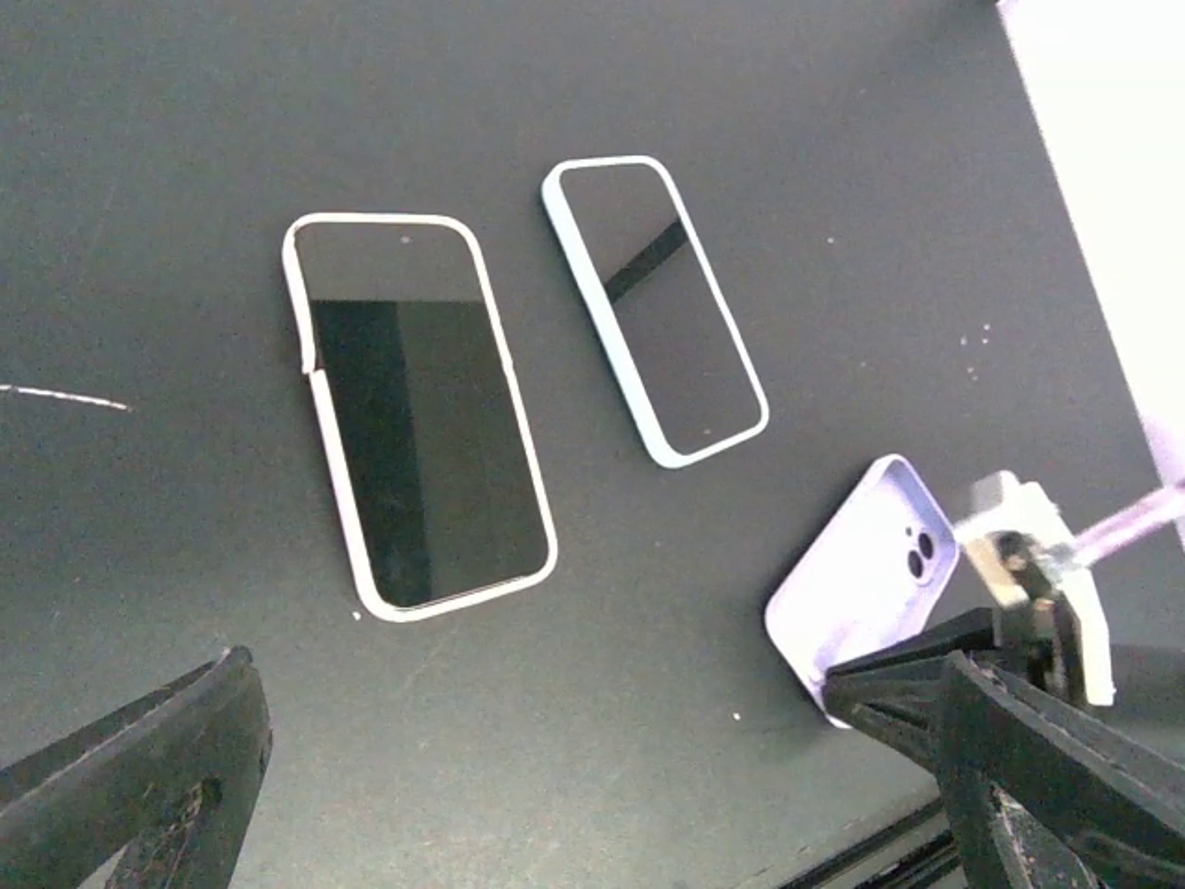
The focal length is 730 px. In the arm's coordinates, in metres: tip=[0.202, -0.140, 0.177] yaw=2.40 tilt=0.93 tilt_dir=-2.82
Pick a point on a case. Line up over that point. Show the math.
Case: pixel (867, 584)
Where the gripper would land: (312, 698)
Offset right in the image: about 0.274 m
Offset up in the image: about 0.060 m
Image right, in the arm's axes = (cos(yaw), sin(yaw)) = (cos(2.40), sin(2.40)) = (-0.737, 0.675)
Image up, in the arm's axes = (-sin(yaw), cos(yaw)) = (-0.675, -0.737)
Move = offset right * image right + offset up * image up = 0.274 * (-0.737, 0.675) + 0.060 * (-0.675, -0.737) = (-0.242, 0.141) m
Goal = tip + move = (0.202, -0.140) + (-0.242, 0.141) = (-0.040, 0.001) m
Length of the move = sqrt((-0.242)^2 + 0.141^2) = 0.280 m
Lined up before moving (within 0.02 m)? 0.280 >= 0.02, so no
